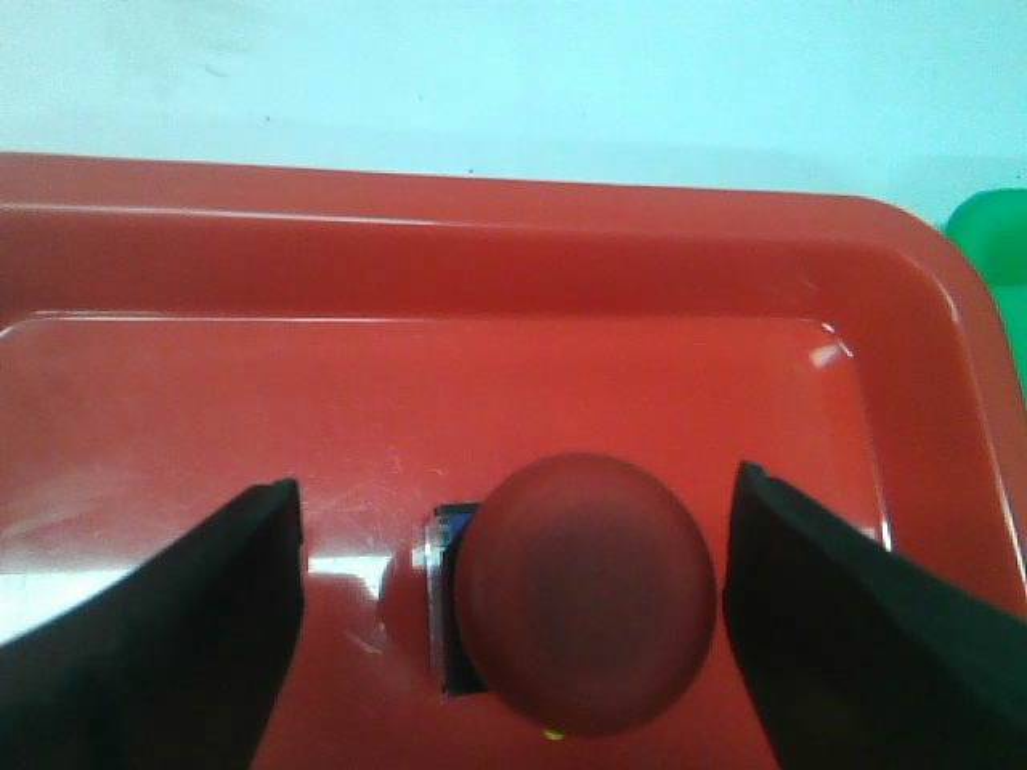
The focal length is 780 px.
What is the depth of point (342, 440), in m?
0.185
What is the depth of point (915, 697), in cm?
7.3
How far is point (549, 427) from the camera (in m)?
0.198
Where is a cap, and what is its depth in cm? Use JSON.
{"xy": [584, 592], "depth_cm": 11.1}
